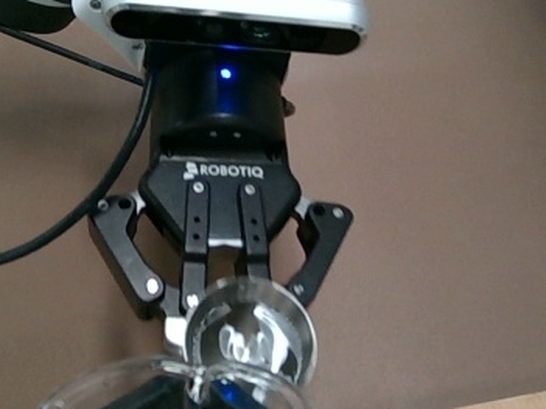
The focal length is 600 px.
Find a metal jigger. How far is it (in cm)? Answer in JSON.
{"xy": [246, 319], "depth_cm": 21.5}
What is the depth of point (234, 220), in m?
0.247
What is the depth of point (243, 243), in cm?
24.0
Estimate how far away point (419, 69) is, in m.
0.516
